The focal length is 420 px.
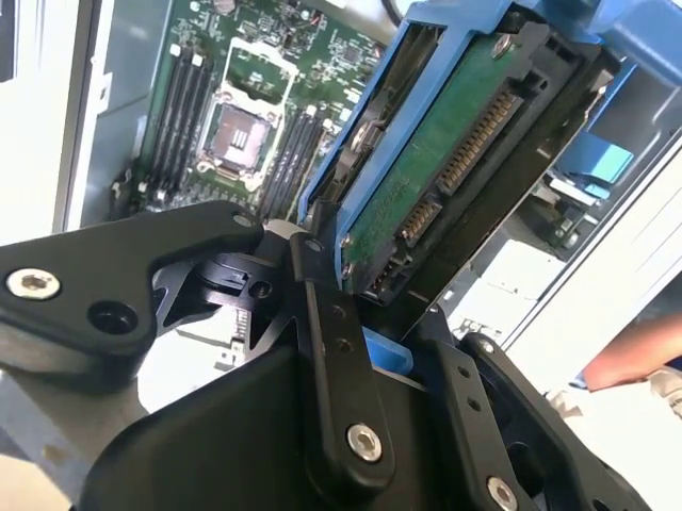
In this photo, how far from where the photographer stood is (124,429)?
0.063 metres

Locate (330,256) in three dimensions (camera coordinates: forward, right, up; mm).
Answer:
(116, -2, -1)

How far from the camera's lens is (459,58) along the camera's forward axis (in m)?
0.110

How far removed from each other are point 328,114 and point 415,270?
372 millimetres

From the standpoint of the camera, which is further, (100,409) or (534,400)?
(534,400)

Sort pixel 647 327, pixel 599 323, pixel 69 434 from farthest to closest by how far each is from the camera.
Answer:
pixel 647 327 > pixel 599 323 > pixel 69 434

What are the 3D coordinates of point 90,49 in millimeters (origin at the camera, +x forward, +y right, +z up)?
(275, -164, 135)

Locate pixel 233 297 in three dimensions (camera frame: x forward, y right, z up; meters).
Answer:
(0.108, -0.027, -0.011)

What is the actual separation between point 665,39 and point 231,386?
101mm

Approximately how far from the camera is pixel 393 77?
5.84 inches

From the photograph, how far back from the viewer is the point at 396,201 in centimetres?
11.4

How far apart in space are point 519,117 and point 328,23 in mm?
374

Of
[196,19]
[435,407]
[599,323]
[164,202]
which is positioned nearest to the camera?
[435,407]

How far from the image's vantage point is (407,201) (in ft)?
0.359

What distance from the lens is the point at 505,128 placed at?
0.094 meters

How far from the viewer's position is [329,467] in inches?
2.41

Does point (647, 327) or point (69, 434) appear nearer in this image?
point (69, 434)

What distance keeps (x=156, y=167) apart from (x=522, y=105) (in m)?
0.450

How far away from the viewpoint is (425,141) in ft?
0.369

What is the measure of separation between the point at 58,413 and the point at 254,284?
56 millimetres

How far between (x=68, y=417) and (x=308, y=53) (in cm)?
42.1

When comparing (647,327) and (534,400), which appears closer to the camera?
(534,400)

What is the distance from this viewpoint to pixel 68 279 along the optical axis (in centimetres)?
6.9
